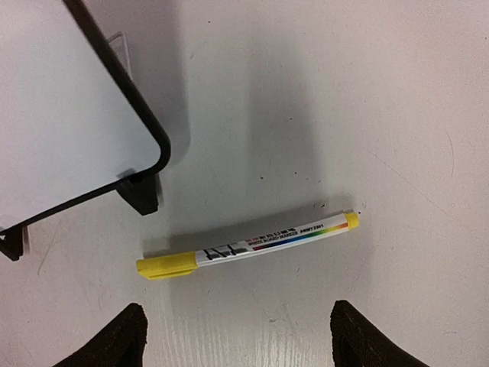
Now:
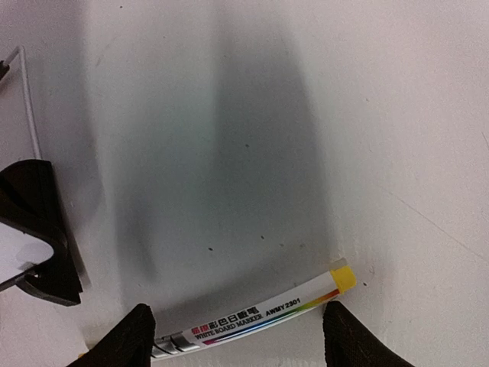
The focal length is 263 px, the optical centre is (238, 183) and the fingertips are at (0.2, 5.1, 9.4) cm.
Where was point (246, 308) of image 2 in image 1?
[287, 228]
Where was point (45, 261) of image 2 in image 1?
[144, 171]
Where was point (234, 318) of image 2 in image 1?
[278, 233]
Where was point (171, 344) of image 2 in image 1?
[228, 250]
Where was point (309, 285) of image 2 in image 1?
[329, 218]
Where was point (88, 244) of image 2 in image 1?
[170, 173]
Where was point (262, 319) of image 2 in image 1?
[297, 235]
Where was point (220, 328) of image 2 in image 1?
[267, 238]
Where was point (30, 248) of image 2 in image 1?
[143, 153]
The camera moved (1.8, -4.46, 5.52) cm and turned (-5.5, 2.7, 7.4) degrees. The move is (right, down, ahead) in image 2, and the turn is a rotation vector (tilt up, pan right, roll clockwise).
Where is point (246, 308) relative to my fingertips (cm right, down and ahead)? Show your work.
Match in image 1: (287, 228)
Lens distortion: too large to triangulate
Estimated depth ~ 10.2 cm
Right of the camera ~ 0.3 cm
Down from the camera ~ 5.2 cm
Offset = (right, down, depth) - fingertips = (0.3, 5.2, 10.2) - (0.2, 5.1, 9.4) = (0.1, 0.1, 0.8) cm
Between the fingers? maybe
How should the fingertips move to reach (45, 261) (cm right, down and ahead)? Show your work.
Match in image 1: (144, 171)
Lens distortion: too large to triangulate
Estimated depth ~ 8.8 cm
Right of the camera ~ -8.3 cm
Down from the camera ~ 3.3 cm
Offset = (right, down, depth) - fingertips = (-8.3, 3.3, 8.8) - (0.2, 5.1, 9.4) = (-8.5, -1.8, -0.6) cm
Between the fingers? no
